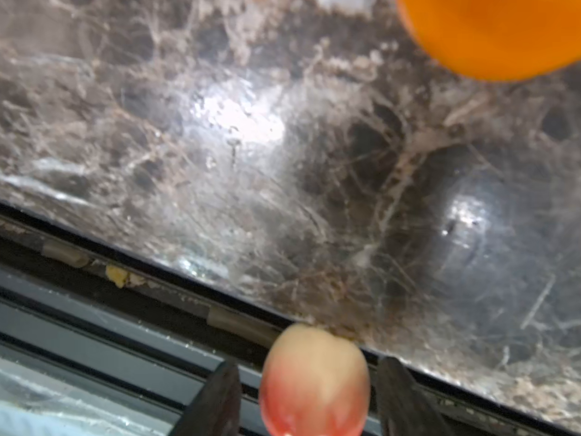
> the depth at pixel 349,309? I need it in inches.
It's 3.8 inches away.
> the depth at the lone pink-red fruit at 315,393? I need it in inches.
It's 3.6 inches away.
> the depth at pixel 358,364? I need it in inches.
It's 3.9 inches away.
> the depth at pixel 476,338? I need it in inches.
It's 3.6 inches away.
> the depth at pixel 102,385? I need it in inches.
It's 5.7 inches away.
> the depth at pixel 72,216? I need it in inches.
It's 4.0 inches away.
